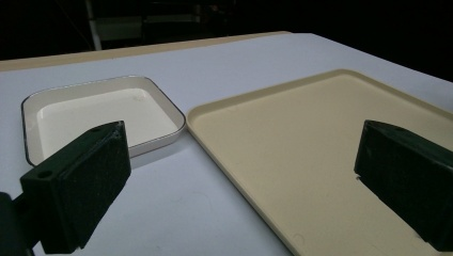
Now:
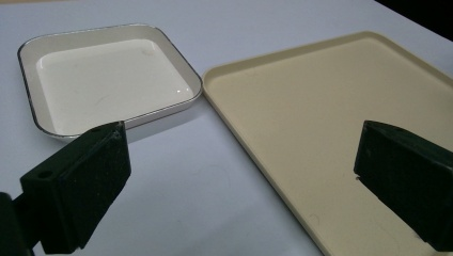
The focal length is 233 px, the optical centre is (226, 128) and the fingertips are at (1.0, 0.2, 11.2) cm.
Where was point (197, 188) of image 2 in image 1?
[178, 214]
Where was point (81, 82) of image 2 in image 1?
[76, 126]
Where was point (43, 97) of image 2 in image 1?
[39, 141]
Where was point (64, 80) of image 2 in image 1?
[60, 126]
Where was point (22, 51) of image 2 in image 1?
[26, 103]
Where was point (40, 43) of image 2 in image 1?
[42, 95]
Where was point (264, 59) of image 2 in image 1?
[245, 96]
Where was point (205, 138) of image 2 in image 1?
[188, 168]
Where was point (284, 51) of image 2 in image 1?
[264, 89]
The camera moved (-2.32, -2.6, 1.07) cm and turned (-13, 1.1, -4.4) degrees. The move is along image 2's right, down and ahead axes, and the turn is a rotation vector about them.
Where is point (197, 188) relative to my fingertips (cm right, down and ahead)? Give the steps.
In image 1: (178, 214)
Lens distortion: small
Corrected for the turn = (178, 214) rotated by (13, -1.1, 4.4) degrees = (172, 154)
Shift in y = 154 - 188 = -34 px
Pixels from centre = 154 - 128 = 26 px
Depth = (focal length · move down - pixels from centre · move ahead) / shift = (233 · (-2.6) - 26 · 1.07) / (-34) = (-605.8 - 27.82) / (-34) = -633.62 / (-34) = 18.6 cm
Right of the camera = (x - centre x) · depth / focal length = (197 - 226) · 18.6 / 233 = -2.3 cm
Down from the camera = (y - centre y) · depth / focal length = (188 - 128) · 18.6 / 233 = 4.8 cm
From the fingertips = (right, down, depth) - fingertips = (-2.3, 4.8, 18.6) - (1.0, 0.2, 11.2) = (-3.3, 4.6, 7.4) cm
Between the fingers? no
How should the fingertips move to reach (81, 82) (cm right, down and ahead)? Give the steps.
In image 1: (76, 126)
Lens distortion: small
Corrected for the turn = (76, 126) rotated by (13, -1.1, 4.4) degrees = (67, 59)
Shift in y = 59 - 82 = -23 px
Pixels from centre = 59 - 128 = -69 px
Depth = (focal length · move down - pixels from centre · move ahead) / shift = (233 · (-2.6) - (-69) · 1.07) / (-23) = (-605.8 - (-73.83)) / (-23) = -531.97 / (-23) = 23.1 cm
Right of the camera = (x - centre x) · depth / focal length = (81 - 226) · 23.1 / 233 = -14.4 cm
Down from the camera = (y - centre y) · depth / focal length = (82 - 128) · 23.1 / 233 = -4.6 cm
From the fingertips = (right, down, depth) - fingertips = (-14.4, -4.6, 23.1) - (1.0, 0.2, 11.2) = (-15.4, -4.8, 11.9) cm
Between the fingers? no
